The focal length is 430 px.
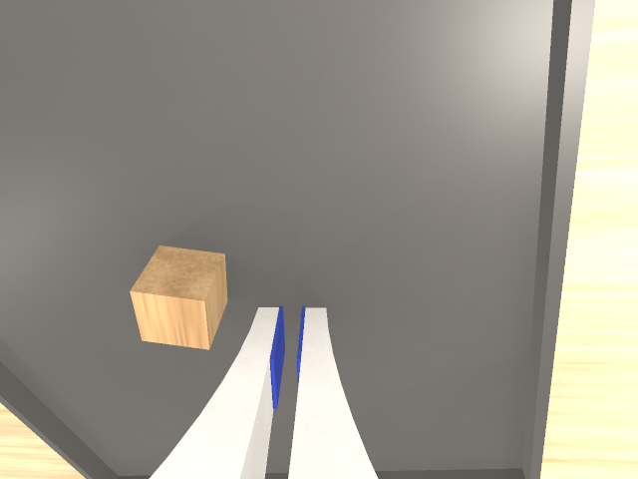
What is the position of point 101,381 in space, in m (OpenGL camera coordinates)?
(-0.086, -0.056, -0.169)

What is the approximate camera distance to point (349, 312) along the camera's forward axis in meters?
0.133

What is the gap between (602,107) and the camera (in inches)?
3.64

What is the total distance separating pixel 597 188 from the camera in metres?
0.104

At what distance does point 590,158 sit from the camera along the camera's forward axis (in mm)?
99

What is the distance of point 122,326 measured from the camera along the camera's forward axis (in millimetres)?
148

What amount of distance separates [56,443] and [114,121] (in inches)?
6.25

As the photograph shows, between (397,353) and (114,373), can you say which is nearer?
(397,353)

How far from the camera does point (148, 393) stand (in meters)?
0.171

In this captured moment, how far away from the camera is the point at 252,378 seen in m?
0.096

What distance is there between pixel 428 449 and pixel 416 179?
126mm

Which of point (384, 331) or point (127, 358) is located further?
point (127, 358)

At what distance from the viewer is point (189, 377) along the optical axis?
0.530ft

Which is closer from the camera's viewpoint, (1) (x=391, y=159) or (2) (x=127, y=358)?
(1) (x=391, y=159)

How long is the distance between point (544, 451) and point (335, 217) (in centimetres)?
14.1

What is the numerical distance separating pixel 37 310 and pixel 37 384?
4.8 cm

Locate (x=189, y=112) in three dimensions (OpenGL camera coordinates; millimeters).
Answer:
(-30, 29, -99)
